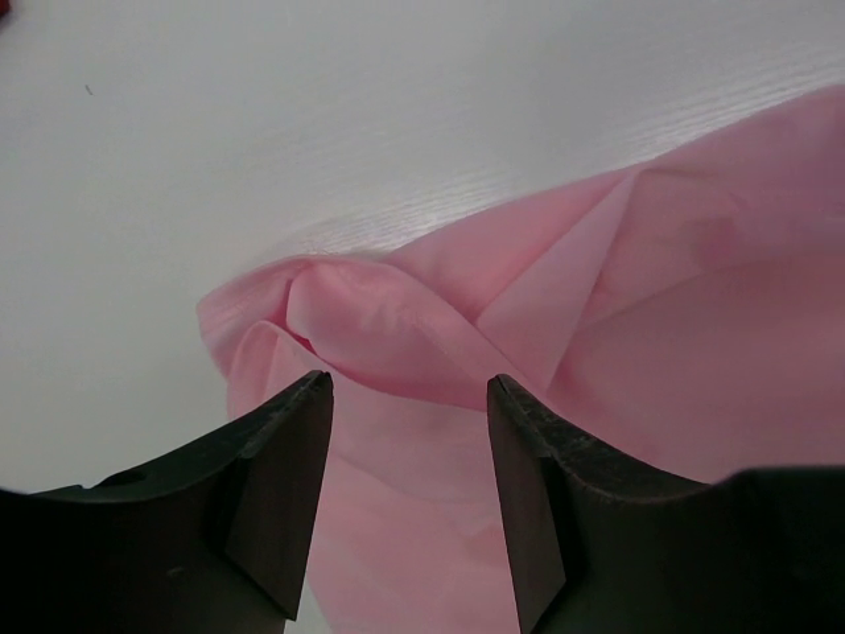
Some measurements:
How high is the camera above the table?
around 24.9 centimeters
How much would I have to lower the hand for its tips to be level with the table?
around 10.9 centimeters
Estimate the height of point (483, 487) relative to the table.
around 2.3 centimeters
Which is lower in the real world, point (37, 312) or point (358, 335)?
point (37, 312)
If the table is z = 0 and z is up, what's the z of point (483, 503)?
around 2.0 centimeters
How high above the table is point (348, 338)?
around 2.4 centimeters
